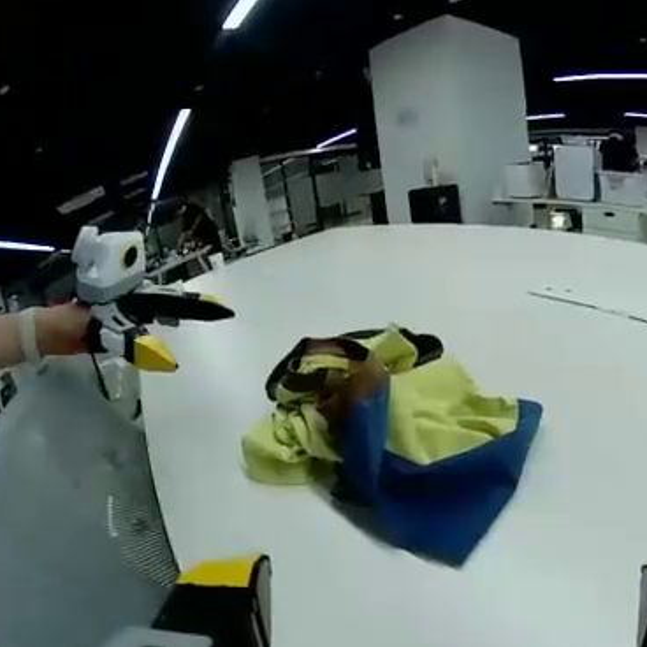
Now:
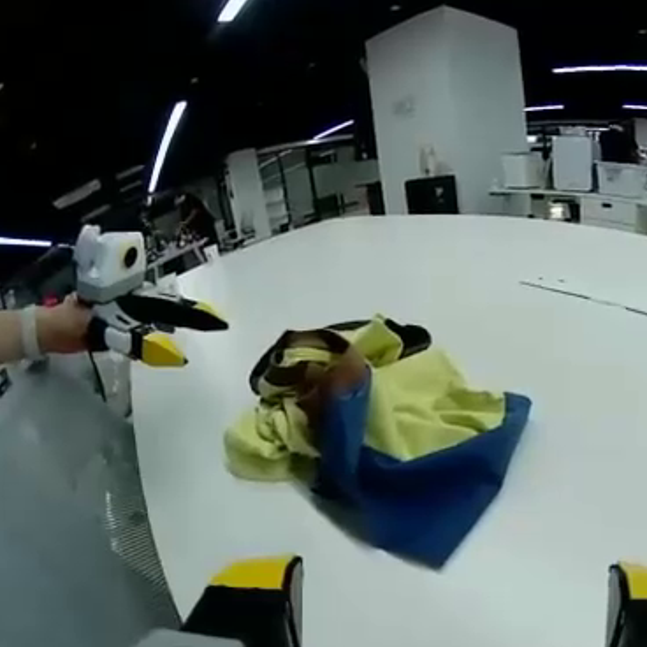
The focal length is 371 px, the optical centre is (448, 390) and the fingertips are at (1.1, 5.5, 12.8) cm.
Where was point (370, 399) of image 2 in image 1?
[389, 405]
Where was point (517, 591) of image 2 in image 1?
[534, 589]
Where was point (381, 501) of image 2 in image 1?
[400, 503]
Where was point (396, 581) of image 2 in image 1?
[415, 580]
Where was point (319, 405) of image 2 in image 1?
[339, 411]
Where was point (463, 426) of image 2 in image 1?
[478, 431]
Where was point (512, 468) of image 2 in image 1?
[526, 471]
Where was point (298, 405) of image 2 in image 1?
[317, 410]
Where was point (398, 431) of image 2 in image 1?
[416, 436]
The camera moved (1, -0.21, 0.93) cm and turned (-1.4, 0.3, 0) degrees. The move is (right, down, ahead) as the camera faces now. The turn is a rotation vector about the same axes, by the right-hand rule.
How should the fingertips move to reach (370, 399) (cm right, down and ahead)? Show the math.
Same point in image 1: (389, 405)
Lens distortion: too large to triangulate
Depth by eye ~ 26.1 cm
Right of the camera = (x - centre x) * depth / focal length = (370 - 448) * 26.1 / 371 = -5.5 cm
Down from the camera = (y - centre y) * depth / focal length = (399 - 390) * 26.1 / 371 = 0.6 cm
Offset = (right, down, depth) - fingertips = (-5.5, 0.6, 26.1) - (1.1, 5.5, 12.8) = (-6.6, -4.9, 13.3) cm
Is that point where the fingertips would close? no
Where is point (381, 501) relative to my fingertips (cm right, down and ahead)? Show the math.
Same point in image 1: (400, 503)
Lens distortion: too large to triangulate
Depth by eye ~ 22.6 cm
Right of the camera ~ -4.3 cm
Down from the camera ~ 7.0 cm
Offset = (right, down, depth) - fingertips = (-4.3, 7.0, 22.6) - (1.1, 5.5, 12.8) = (-5.4, 1.5, 9.8) cm
Is that point where the fingertips would close? no
